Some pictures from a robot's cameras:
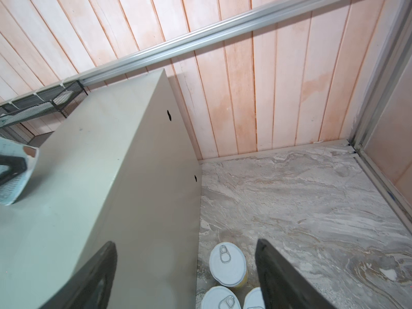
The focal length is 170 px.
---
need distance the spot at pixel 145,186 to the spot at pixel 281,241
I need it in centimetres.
36.0 cm.
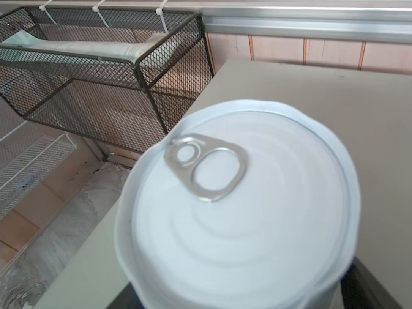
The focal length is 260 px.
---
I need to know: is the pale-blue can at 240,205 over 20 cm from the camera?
No.
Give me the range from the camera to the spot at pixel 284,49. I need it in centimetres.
31.3 cm.
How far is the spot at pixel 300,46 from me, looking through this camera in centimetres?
29.9 cm.
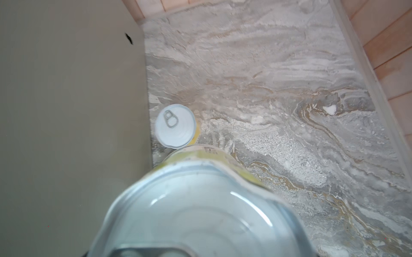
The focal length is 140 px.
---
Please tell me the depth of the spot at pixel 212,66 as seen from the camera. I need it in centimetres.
33.1 cm.
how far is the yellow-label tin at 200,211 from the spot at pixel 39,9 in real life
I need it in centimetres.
22.6 cm.
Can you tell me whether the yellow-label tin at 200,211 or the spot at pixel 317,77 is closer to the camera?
The yellow-label tin at 200,211.
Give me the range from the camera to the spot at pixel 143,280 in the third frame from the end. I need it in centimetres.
19.7 cm.
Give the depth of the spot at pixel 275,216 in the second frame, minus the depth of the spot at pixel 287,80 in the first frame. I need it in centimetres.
-41.9 cm.
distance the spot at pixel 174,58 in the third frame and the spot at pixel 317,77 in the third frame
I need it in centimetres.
30.8 cm.
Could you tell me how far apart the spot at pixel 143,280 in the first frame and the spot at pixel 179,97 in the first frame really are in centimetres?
44.9 cm.
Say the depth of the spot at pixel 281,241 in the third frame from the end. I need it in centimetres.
43.3 cm.
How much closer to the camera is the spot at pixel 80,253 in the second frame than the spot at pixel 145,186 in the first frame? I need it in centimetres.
7.0 cm.
